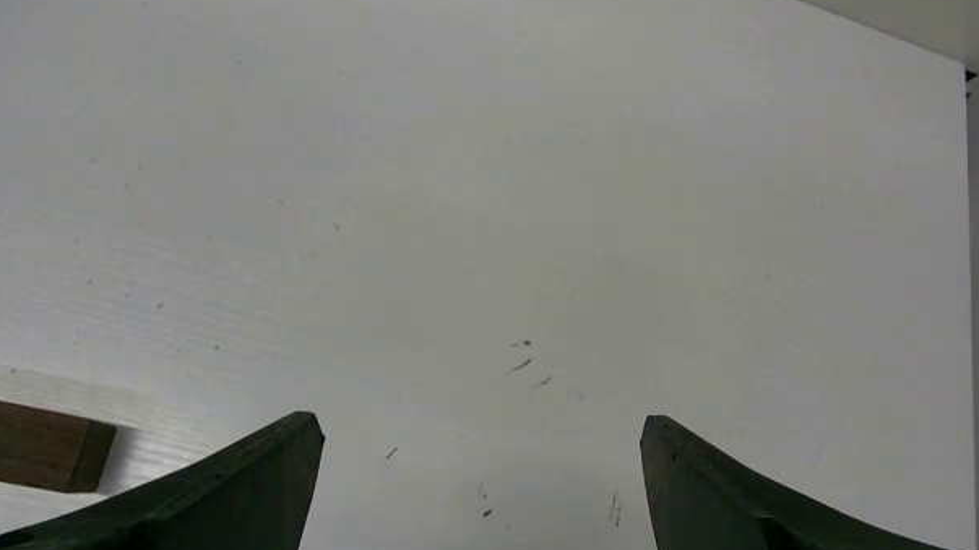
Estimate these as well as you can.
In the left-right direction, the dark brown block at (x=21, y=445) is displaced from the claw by 18.0 cm left.
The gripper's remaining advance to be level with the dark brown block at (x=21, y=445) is 4.5 cm.
